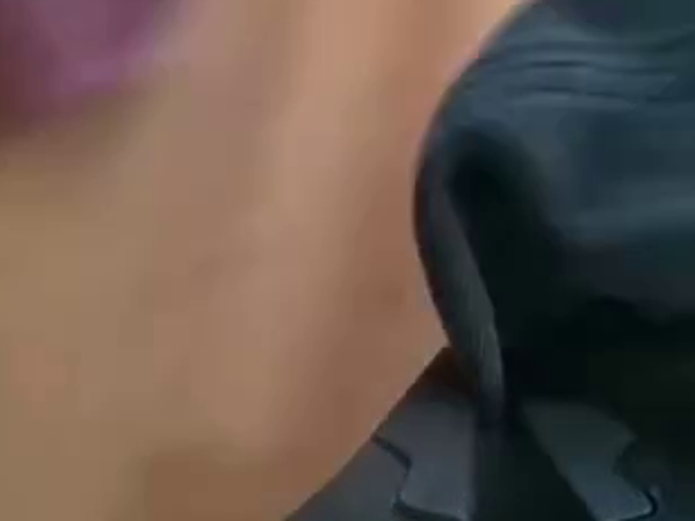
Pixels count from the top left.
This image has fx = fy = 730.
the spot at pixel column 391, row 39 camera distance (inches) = 9.5
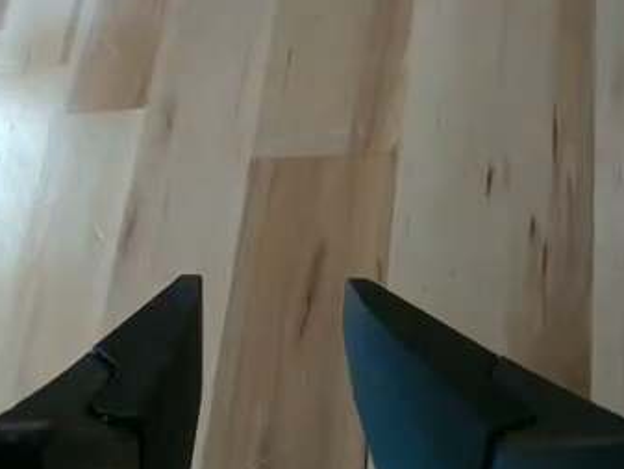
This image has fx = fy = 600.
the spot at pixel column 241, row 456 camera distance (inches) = 6.3
